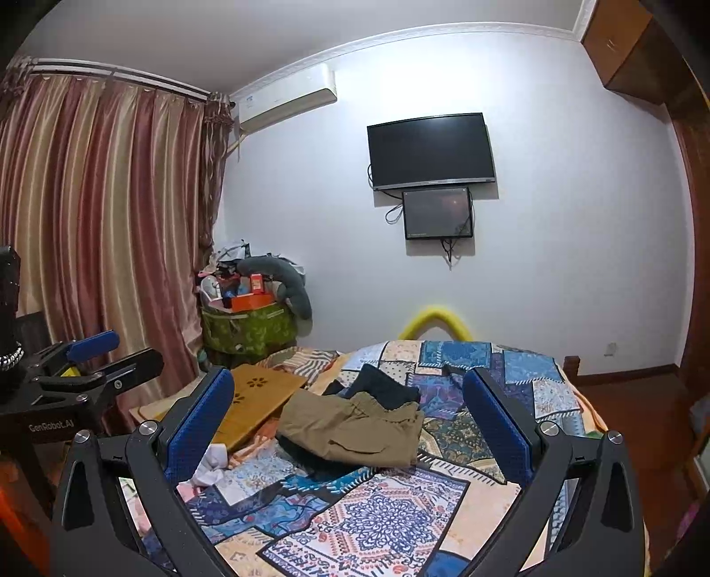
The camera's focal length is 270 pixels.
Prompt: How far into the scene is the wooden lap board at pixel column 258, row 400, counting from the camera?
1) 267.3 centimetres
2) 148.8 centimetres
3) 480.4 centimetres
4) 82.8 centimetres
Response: 4

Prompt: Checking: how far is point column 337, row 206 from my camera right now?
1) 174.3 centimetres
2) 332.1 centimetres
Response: 1

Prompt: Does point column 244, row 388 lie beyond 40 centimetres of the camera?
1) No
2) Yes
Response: 2

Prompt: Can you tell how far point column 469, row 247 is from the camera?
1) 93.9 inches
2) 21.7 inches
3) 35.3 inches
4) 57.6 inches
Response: 4

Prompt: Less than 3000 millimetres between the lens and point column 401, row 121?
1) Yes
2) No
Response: 1

